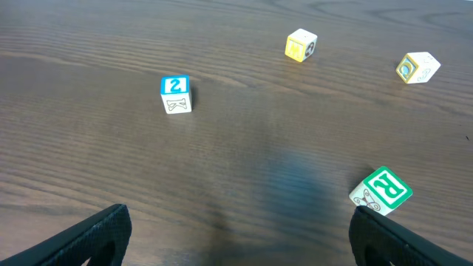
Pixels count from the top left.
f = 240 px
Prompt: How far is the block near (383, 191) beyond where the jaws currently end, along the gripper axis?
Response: 8.1 cm

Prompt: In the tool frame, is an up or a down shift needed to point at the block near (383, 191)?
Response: down

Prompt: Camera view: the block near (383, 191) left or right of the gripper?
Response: right

